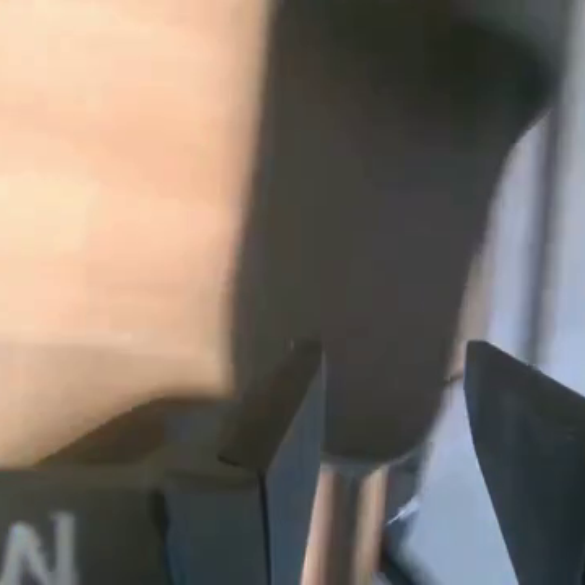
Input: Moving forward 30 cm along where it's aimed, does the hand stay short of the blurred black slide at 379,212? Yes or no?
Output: no
